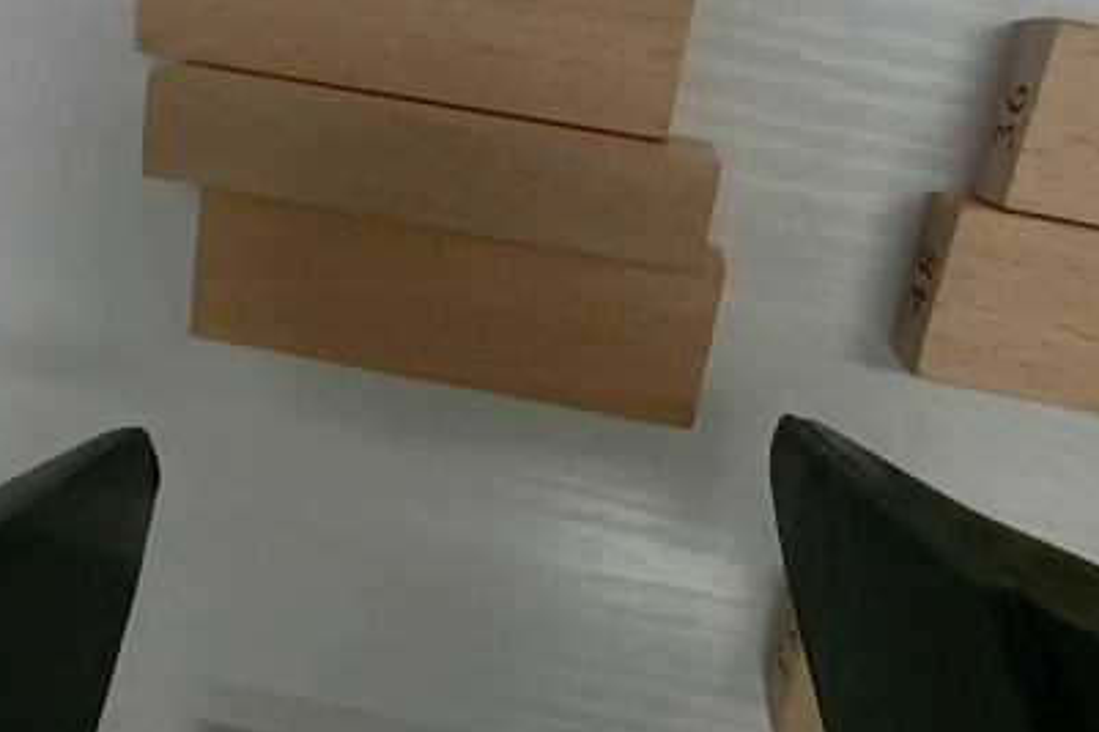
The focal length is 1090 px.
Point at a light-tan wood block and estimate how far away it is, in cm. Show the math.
Location: (374, 294)
Endpoints: (196, 281), (711, 338)
Size in the image = √((711 − 196)² + (338 − 281)²) = 518 px
Real size ≈ 7.4 cm
Distance from the camera = focal length × real size ÷ size in the image = 1090 × 7.4 ÷ 518 = 15.6 cm
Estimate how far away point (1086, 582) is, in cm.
8.8
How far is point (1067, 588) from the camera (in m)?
0.09
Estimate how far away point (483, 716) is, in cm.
18.8
